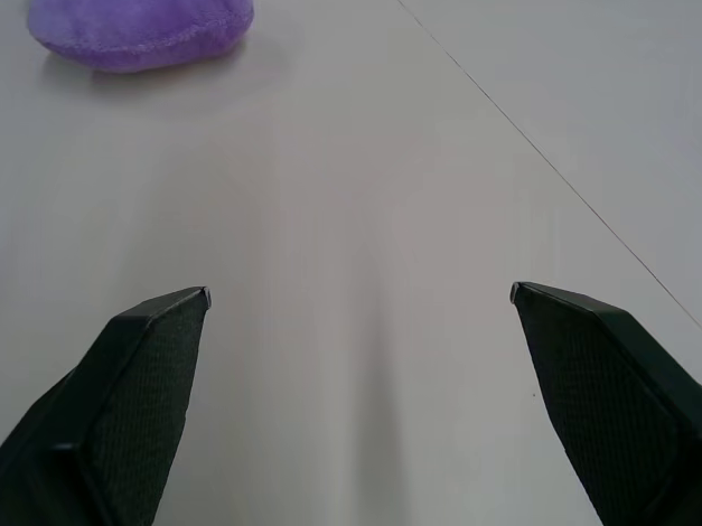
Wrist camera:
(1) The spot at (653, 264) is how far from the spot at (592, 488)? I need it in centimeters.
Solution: 20.2 cm
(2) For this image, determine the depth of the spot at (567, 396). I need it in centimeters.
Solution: 8.0 cm
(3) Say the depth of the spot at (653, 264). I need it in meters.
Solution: 0.232 m
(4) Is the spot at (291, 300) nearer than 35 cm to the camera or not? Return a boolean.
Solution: true
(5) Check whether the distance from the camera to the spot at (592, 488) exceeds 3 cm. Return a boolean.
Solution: true
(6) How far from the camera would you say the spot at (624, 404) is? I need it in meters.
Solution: 0.065 m
